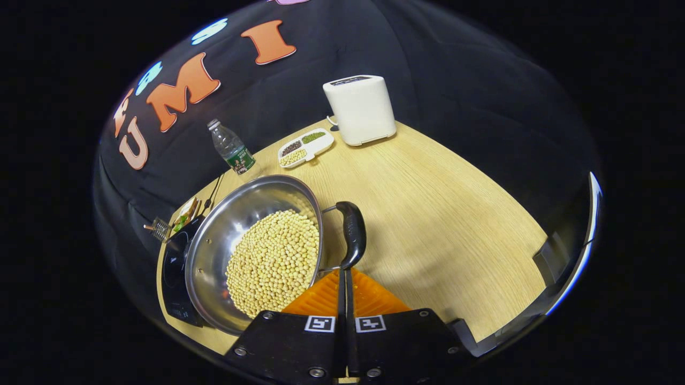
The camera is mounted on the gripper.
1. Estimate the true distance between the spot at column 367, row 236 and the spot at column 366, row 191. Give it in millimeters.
86
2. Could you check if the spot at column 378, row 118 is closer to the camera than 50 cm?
Yes.
